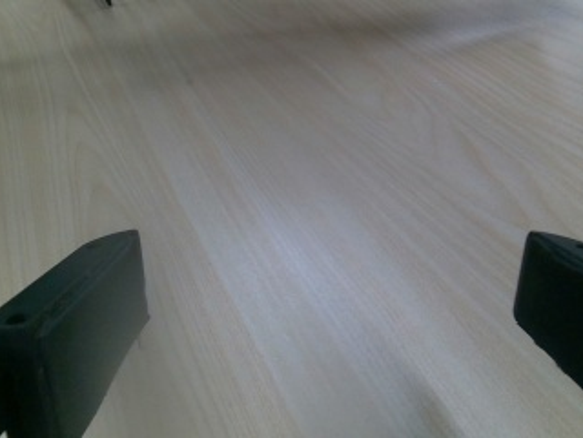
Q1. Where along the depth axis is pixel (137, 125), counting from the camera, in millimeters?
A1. 248 millimeters

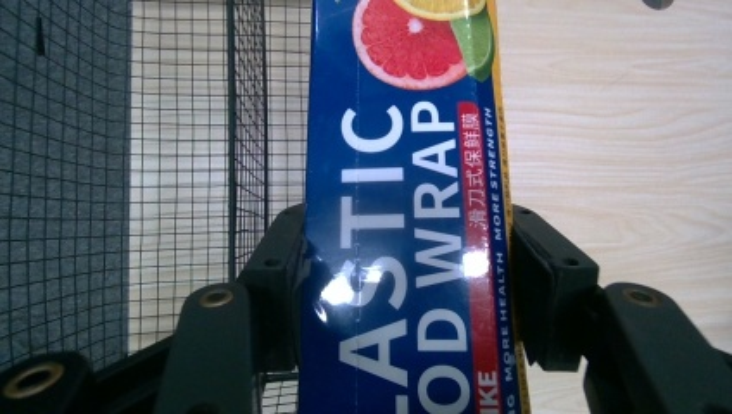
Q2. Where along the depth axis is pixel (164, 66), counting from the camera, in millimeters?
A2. 339 millimeters

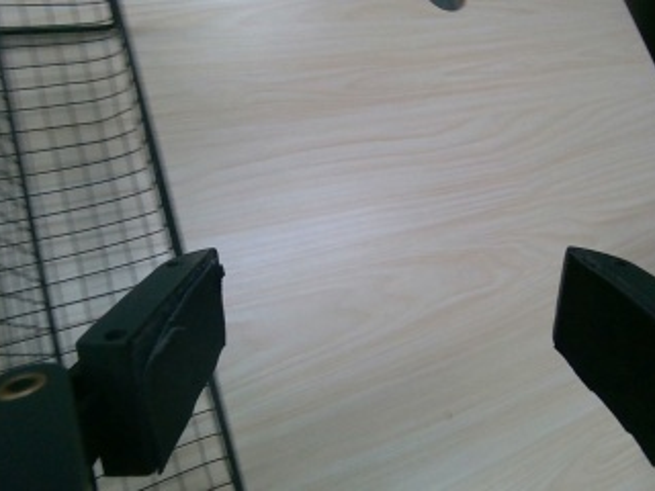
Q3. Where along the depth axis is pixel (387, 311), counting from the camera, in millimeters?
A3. 324 millimeters

